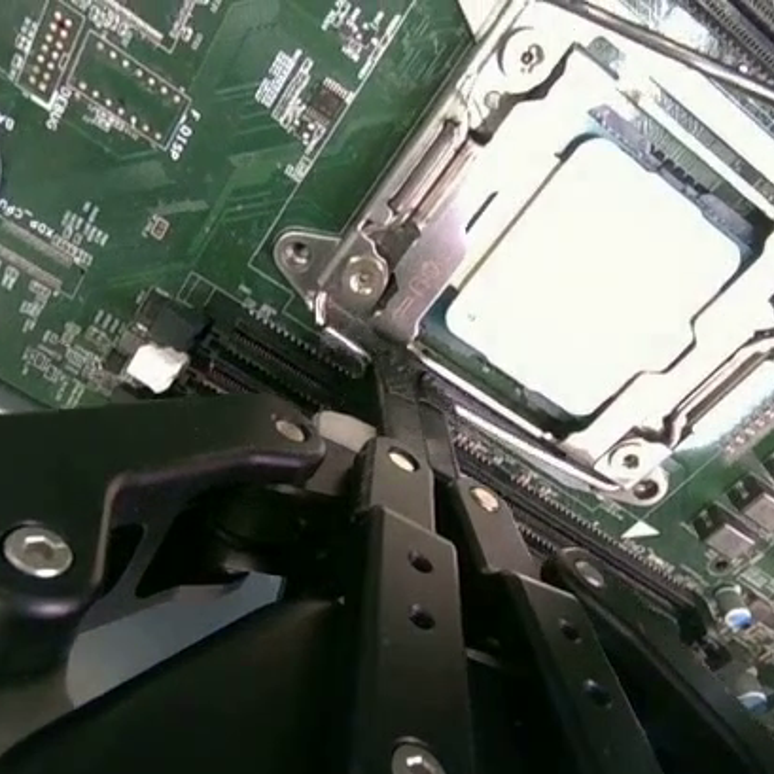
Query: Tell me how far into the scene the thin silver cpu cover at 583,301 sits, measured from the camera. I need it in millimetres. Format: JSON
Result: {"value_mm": 140}
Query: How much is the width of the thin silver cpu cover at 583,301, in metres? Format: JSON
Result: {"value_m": 0.043}
